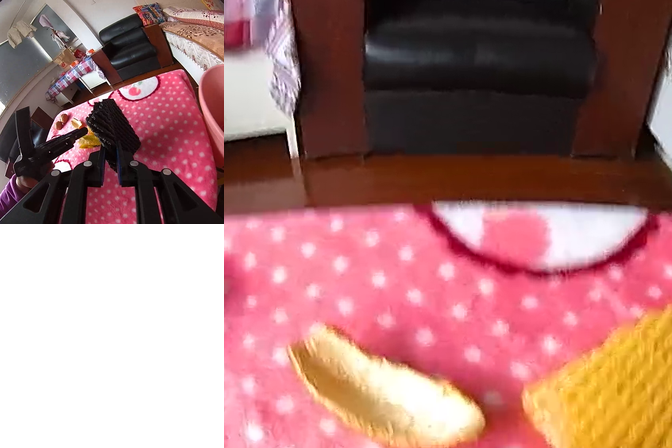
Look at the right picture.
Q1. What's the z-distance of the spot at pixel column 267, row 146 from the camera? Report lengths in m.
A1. 1.447 m.

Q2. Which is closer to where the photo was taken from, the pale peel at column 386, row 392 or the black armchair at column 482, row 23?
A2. The pale peel.

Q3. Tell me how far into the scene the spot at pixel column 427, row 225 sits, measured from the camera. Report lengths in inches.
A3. 8.4 in.

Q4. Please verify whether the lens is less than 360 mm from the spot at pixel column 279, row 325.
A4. Yes.

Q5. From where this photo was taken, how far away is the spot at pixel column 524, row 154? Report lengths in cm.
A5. 128.6 cm.

